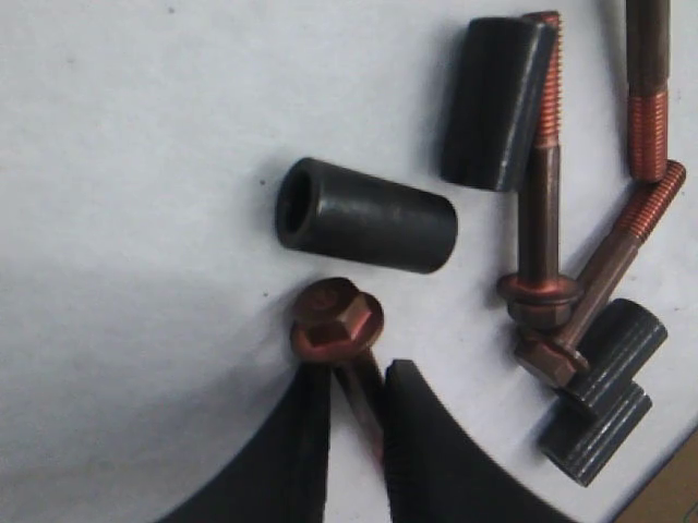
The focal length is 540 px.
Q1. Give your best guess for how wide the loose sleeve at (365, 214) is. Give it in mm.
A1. 17 mm

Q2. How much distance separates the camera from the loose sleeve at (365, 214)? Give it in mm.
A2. 102 mm

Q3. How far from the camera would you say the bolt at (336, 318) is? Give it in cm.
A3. 10.6 cm

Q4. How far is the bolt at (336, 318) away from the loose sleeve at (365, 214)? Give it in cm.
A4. 2.2 cm

